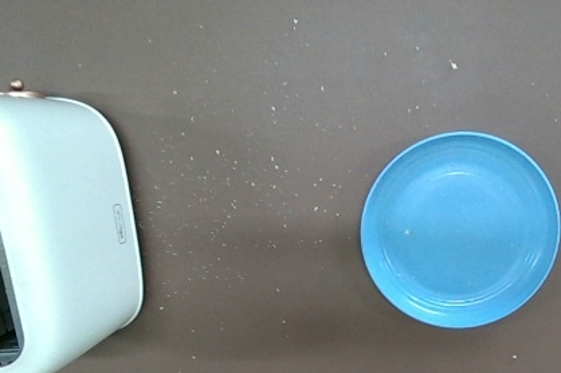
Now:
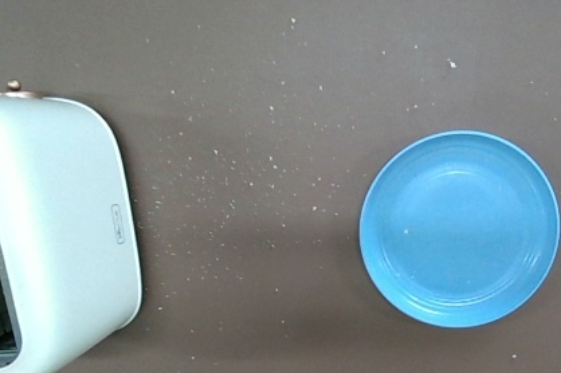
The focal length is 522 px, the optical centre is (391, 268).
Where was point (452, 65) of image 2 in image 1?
[454, 66]
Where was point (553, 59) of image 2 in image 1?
[554, 61]
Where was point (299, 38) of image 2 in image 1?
[302, 38]
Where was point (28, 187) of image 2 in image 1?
[31, 186]
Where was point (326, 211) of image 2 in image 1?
[328, 211]
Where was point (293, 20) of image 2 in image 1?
[295, 21]
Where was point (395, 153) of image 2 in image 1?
[396, 154]
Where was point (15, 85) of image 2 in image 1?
[18, 84]
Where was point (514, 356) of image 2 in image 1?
[515, 356]
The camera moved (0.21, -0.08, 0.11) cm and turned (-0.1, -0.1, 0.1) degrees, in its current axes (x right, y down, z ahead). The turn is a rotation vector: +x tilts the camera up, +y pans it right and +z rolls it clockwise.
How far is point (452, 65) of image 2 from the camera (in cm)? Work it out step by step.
In image 1: (454, 66)
Lens distortion: small
Without the rotation = (454, 66) rotated by (0.1, 0.1, -0.1) degrees = (455, 65)
Disparity in x = 455 − 452 = 3 px, too small to triangulate
Depth ≈ 49.8 cm
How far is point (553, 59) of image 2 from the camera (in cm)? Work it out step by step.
In image 1: (554, 61)
Lens distortion: small
Without the rotation = (554, 61) rotated by (0.1, 0.1, -0.1) degrees = (555, 60)
Disparity in x = 555 − 553 = 2 px, too small to triangulate
Depth ≈ 49.8 cm
